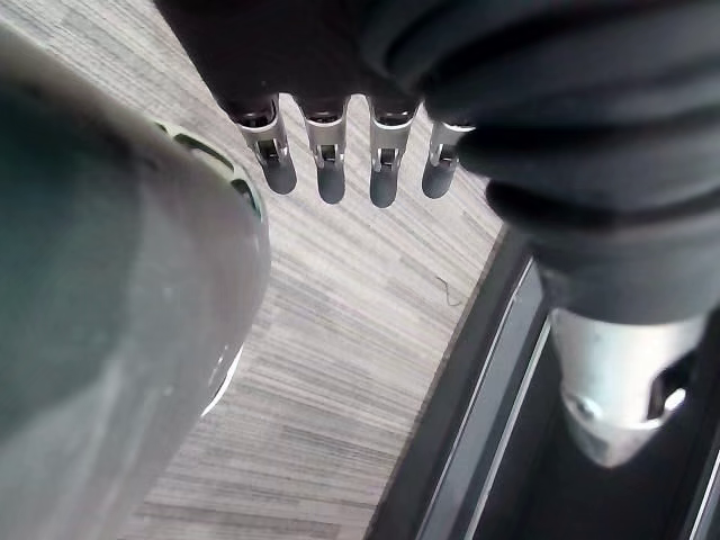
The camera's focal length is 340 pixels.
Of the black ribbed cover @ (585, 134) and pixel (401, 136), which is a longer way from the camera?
pixel (401, 136)
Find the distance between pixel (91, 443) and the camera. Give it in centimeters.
11.2
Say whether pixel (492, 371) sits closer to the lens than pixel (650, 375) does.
no
